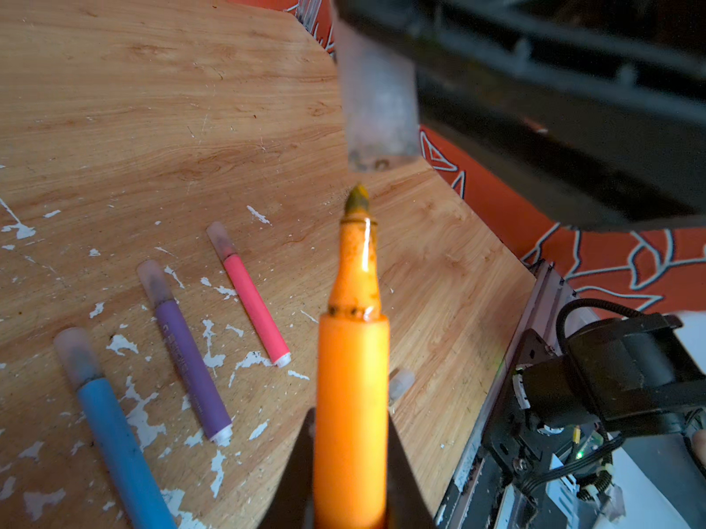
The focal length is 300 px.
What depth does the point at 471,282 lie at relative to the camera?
42.8cm

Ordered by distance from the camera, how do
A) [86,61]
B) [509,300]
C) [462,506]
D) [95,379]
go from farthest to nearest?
[509,300], [86,61], [462,506], [95,379]

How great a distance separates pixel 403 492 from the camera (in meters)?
0.063

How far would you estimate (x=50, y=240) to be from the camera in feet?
0.675

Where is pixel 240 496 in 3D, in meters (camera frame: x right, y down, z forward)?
(-0.072, 0.138, 0.190)

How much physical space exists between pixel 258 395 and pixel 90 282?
0.143m

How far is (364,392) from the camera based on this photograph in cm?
5.9

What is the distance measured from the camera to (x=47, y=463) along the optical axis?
157 millimetres

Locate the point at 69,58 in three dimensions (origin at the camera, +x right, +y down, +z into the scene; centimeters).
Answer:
(-29.6, -20.0, 28.9)

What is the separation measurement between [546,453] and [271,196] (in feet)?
1.282

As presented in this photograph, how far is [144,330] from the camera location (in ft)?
0.682

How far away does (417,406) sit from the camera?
0.286 meters

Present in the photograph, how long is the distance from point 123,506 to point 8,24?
1.398 ft

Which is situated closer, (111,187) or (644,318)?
(111,187)

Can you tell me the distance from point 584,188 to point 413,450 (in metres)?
0.253

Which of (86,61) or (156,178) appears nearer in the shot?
(156,178)

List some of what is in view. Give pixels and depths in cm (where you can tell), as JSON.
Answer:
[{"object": "held cap", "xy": [377, 105]}, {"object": "orange pen", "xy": [352, 366], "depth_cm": 5.9}, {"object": "table", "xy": [93, 114], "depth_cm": 27.2}, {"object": "blue pen", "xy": [107, 426], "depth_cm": 16.7}]

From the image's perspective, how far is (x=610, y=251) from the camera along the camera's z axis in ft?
1.724
